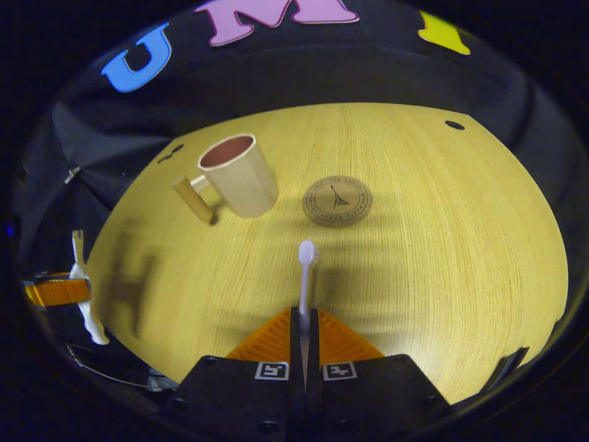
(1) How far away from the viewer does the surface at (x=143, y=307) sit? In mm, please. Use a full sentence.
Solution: In this image, the depth of the surface at (x=143, y=307) is roughly 214 millimetres.
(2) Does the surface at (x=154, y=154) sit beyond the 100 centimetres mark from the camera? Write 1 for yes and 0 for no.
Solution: 0
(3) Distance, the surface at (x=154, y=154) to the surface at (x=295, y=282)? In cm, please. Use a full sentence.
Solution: As the crow flies, the surface at (x=154, y=154) to the surface at (x=295, y=282) is 87.7 centimetres.
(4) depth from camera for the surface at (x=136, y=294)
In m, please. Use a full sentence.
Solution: The surface at (x=136, y=294) lies at roughly 0.232 metres from the camera.
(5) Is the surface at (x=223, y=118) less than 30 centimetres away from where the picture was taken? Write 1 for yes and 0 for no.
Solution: 0
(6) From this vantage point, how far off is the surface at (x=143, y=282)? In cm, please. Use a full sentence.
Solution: Seen from the camera, the surface at (x=143, y=282) lies at a depth of 24.4 centimetres.
